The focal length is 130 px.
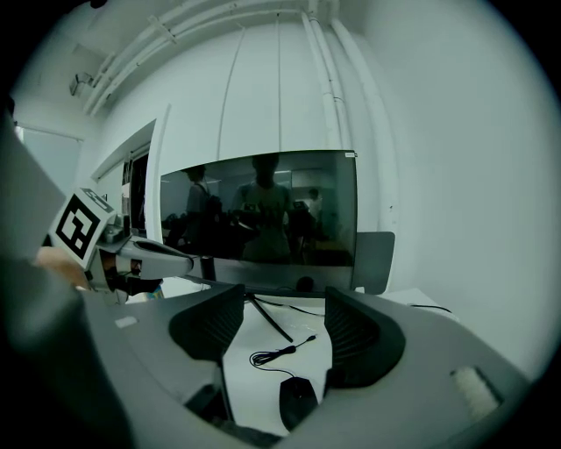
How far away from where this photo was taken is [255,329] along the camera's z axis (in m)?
0.308

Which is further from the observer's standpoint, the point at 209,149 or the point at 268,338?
the point at 209,149

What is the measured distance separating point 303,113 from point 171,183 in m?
0.594

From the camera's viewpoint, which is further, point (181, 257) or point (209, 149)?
point (209, 149)

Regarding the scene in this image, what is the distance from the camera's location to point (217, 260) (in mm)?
344

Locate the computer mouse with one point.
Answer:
(298, 399)

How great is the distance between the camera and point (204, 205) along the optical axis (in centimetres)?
33.5

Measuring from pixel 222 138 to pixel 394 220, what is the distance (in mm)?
813

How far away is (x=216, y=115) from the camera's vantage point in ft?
1.746

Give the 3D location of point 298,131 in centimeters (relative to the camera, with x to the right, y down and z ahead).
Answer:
(6.6, -38.7, 49.5)

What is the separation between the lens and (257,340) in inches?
10.66

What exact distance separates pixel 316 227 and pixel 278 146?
0.413 meters

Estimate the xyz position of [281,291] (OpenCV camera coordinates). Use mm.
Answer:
(-2, 176, 320)

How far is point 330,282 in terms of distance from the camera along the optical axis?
297mm

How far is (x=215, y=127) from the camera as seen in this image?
0.539 meters

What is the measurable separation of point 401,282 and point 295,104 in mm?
930

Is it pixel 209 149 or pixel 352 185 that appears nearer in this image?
pixel 352 185

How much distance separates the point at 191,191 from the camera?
0.339 metres
